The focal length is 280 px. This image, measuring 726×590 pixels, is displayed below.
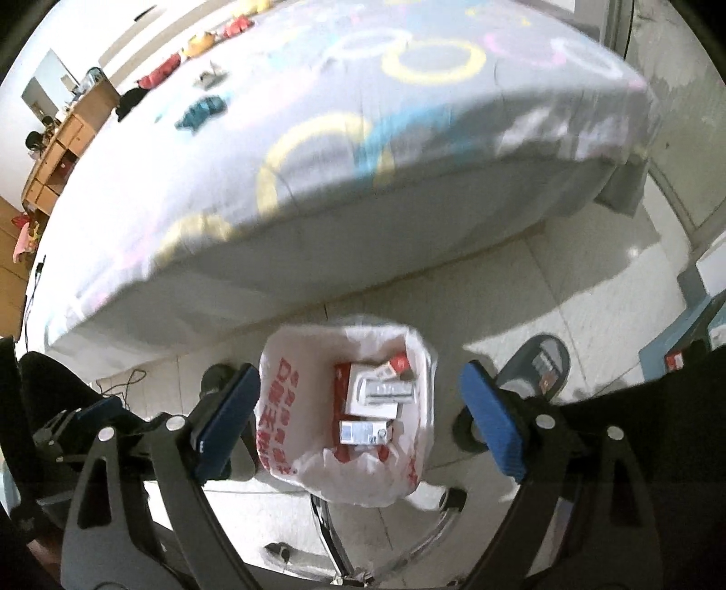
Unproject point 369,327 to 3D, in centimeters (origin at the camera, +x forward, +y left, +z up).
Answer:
(35.0, -0.8, -4.6)

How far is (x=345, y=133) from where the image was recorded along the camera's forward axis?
173 mm

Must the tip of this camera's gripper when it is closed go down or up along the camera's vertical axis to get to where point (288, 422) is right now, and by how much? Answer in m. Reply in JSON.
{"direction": "down", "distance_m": 0.168}

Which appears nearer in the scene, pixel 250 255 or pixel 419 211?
pixel 250 255

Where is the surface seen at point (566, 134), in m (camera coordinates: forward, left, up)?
(0.179, -0.191, 0.148)

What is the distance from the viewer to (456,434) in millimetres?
459

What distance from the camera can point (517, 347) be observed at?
49.5cm

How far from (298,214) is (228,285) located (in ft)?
0.45

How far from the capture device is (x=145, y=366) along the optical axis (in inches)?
27.55

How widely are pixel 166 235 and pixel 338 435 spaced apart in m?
0.44

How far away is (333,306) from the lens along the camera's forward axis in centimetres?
61.9

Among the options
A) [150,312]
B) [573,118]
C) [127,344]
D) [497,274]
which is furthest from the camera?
[497,274]

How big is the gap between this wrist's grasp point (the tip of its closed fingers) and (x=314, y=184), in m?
0.13

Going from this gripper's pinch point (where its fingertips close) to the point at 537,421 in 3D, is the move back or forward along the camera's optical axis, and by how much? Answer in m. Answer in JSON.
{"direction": "back", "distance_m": 0.063}

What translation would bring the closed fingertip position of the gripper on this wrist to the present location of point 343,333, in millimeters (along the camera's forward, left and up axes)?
(229, 27, -18)

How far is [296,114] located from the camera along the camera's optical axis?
0.607 feet

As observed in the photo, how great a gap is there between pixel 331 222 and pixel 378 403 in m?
0.36

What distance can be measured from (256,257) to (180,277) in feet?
0.26

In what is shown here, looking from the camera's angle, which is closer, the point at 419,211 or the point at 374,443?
the point at 419,211

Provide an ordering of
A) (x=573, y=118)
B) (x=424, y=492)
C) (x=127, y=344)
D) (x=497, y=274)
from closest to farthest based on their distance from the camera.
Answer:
(x=573, y=118)
(x=127, y=344)
(x=424, y=492)
(x=497, y=274)

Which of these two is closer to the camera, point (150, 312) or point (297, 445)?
point (150, 312)

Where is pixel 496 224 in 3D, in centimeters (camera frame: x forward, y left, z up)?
(33.8, -17.8, 8.9)

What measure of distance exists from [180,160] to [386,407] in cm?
48.3

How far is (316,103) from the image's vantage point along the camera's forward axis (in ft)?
0.60

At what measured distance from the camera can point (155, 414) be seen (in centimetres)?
63.0

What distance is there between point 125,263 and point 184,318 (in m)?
0.14

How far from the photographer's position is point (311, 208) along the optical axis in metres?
0.20
